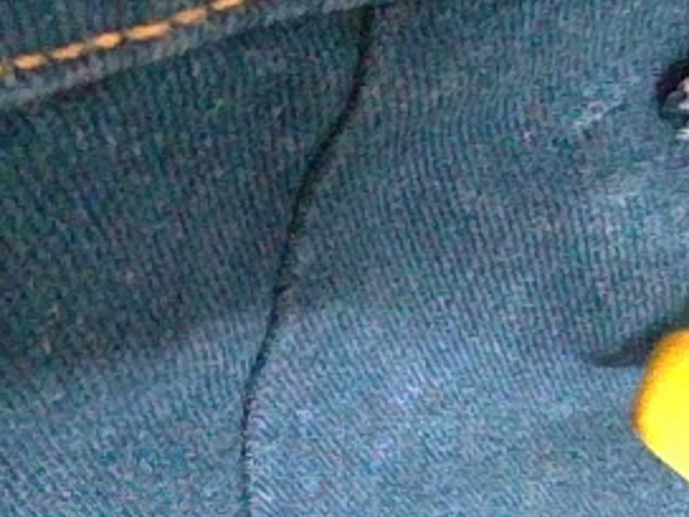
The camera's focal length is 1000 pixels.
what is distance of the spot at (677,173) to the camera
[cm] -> The depth is 15.6 centimetres.
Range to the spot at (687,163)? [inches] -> Somewhere near 6.2 inches.
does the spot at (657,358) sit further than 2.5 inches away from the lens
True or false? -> true
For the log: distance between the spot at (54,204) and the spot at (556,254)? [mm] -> Just about 73 millimetres.
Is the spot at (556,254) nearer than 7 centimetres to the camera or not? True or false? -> false
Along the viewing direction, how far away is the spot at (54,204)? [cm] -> Estimated at 9.6 centimetres.
